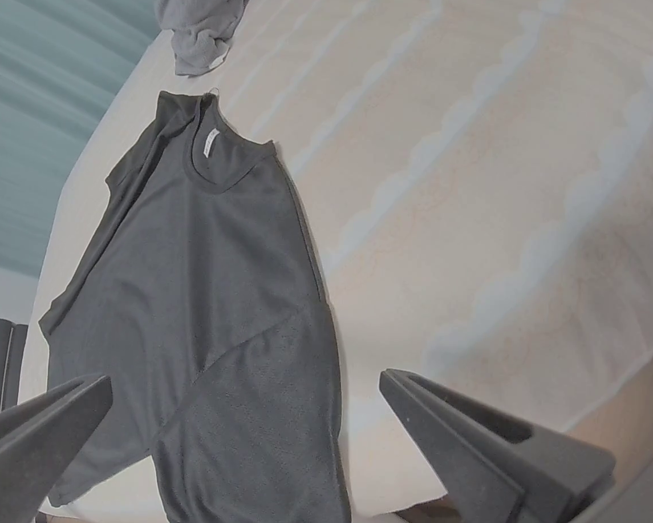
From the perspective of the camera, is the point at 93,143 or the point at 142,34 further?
the point at 142,34

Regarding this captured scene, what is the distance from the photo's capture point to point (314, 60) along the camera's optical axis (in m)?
0.23

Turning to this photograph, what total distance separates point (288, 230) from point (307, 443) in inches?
4.95

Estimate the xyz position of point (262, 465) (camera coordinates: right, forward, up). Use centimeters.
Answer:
(-3.0, 15.2, -11.8)

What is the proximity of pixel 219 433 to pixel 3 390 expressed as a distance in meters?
2.40

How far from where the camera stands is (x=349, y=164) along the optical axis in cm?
18.7

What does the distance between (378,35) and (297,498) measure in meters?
0.31

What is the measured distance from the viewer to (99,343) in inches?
11.99

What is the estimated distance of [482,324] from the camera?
12.6 cm

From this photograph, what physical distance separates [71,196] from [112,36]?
34.58 inches

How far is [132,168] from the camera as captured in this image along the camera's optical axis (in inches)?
14.70

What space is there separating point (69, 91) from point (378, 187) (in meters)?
1.79

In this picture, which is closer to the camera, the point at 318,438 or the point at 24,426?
the point at 24,426

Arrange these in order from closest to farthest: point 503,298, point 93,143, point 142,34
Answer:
point 503,298 → point 93,143 → point 142,34

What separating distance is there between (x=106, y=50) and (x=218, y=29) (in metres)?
1.29

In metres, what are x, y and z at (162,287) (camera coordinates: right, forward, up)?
(-0.155, 0.256, -0.028)

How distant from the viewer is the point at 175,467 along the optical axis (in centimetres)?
17.5

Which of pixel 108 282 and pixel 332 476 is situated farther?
pixel 108 282

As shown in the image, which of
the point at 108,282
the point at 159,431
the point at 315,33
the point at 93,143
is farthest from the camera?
the point at 93,143

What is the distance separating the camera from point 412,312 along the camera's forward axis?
143 mm

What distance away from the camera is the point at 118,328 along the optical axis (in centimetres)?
28.4

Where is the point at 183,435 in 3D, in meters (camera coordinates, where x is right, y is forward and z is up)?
(-0.094, 0.181, -0.128)

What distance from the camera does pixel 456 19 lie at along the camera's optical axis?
16.6 cm
